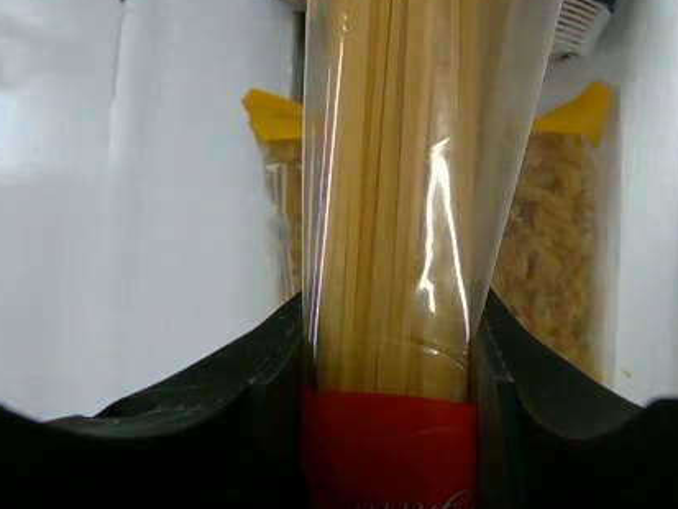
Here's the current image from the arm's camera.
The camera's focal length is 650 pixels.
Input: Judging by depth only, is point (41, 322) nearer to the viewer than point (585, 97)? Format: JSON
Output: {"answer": false}
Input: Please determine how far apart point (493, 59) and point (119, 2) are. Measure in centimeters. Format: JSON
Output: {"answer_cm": 40.9}
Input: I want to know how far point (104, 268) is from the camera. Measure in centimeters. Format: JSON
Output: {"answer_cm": 46.6}
